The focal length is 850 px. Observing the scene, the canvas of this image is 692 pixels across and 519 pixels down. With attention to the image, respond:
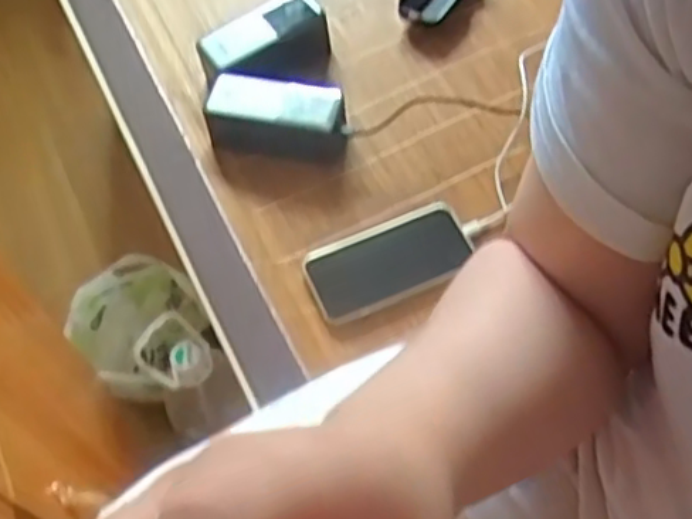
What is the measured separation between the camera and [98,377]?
1.009 metres

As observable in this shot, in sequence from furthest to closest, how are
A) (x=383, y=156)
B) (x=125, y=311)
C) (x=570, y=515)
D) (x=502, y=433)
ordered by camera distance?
(x=125, y=311) → (x=383, y=156) → (x=570, y=515) → (x=502, y=433)

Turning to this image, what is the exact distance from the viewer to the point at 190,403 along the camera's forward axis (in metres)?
0.928

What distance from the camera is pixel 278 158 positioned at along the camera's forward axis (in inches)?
31.84

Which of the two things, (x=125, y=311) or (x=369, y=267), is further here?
(x=125, y=311)

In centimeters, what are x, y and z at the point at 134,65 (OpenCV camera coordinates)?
(-26.3, -24.0, 106.8)

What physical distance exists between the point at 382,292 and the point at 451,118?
0.195 meters

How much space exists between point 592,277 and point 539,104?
10.7 cm

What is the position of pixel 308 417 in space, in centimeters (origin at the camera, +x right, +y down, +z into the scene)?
(-2.6, 11.0, 59.1)

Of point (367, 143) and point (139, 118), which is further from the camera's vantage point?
point (139, 118)

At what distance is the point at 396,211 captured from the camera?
0.784 m

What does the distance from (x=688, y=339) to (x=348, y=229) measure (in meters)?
0.468

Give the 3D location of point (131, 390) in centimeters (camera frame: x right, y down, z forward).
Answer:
(-25.1, 15.4, 100.7)

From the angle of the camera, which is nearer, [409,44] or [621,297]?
[621,297]

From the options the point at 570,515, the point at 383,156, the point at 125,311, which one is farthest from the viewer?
the point at 125,311

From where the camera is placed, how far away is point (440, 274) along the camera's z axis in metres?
0.746

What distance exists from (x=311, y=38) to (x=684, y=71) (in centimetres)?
61.0

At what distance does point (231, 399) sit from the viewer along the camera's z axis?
3.129 feet

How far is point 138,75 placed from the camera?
3.515ft

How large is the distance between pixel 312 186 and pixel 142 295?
0.368m

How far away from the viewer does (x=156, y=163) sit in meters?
1.084

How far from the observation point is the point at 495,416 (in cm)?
32.1

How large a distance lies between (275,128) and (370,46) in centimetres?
14.2
